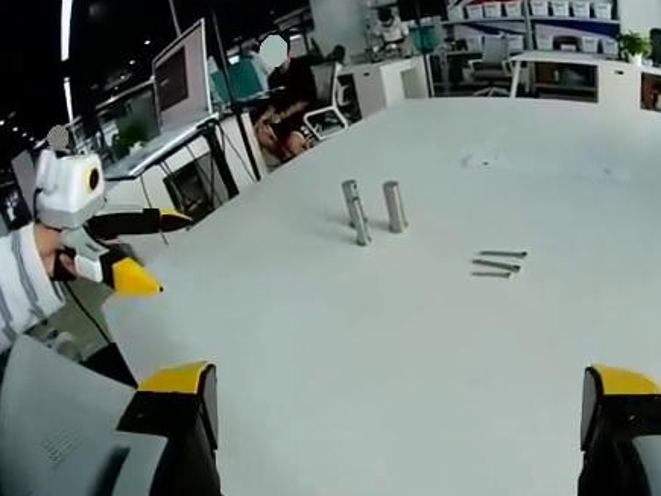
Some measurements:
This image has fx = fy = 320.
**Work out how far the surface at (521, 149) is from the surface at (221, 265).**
About 0.561 m

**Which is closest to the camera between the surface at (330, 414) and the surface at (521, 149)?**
The surface at (330, 414)

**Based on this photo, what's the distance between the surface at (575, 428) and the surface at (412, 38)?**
About 4.451 m

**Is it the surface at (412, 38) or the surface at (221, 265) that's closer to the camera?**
The surface at (221, 265)

